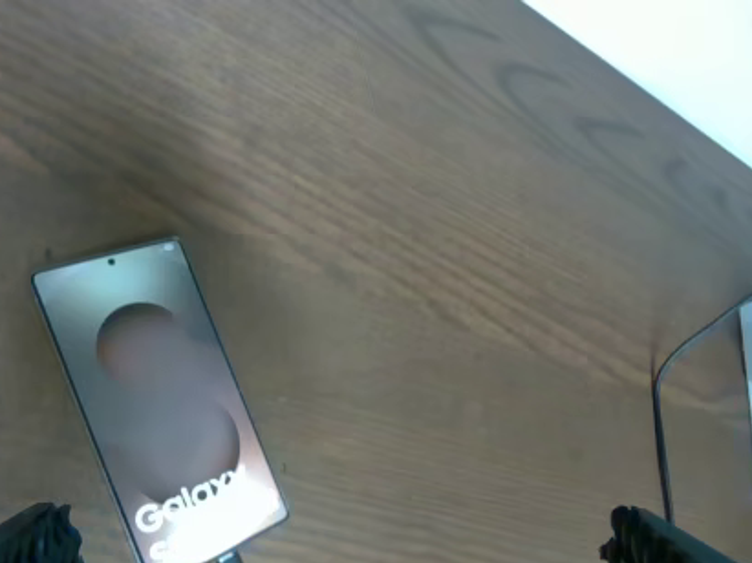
Please estimate the real-world length of the phone, taking its longest visible dimension.
About 6 inches.

Tell me how far into the scene the phone sits, measured from the camera.
About 12 inches.

I need the width of the phone.
About 3 inches.

